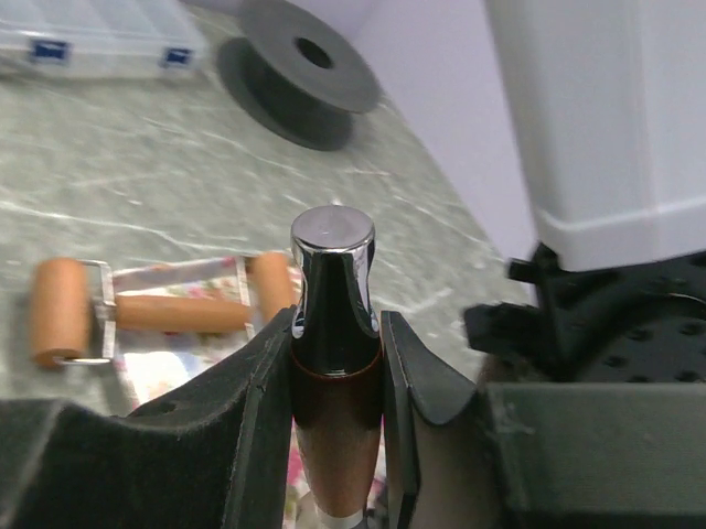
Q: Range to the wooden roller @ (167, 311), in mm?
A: 314 millimeters or so.
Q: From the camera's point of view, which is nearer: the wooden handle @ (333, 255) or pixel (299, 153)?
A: The wooden handle @ (333, 255) is closest.
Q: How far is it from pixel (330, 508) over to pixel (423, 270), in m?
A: Close to 0.427 meters.
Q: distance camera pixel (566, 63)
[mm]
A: Roughly 104 millimeters.
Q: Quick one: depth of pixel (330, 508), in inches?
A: It's about 6.0 inches away.
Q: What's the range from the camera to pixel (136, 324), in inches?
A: I'd say 12.0 inches.
